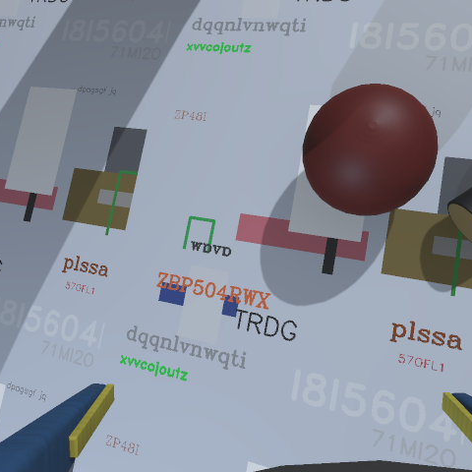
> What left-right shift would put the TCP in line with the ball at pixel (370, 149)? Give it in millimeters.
Probably 37 mm to the right.
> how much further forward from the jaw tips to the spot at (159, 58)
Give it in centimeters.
Something like 13.9 cm.
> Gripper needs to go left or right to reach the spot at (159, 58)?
The spot at (159, 58)? left.
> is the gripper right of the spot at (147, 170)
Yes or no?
yes
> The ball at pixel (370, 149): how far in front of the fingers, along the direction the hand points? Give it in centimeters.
I'd say 3.8 cm.
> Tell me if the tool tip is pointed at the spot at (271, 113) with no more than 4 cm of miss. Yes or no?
no
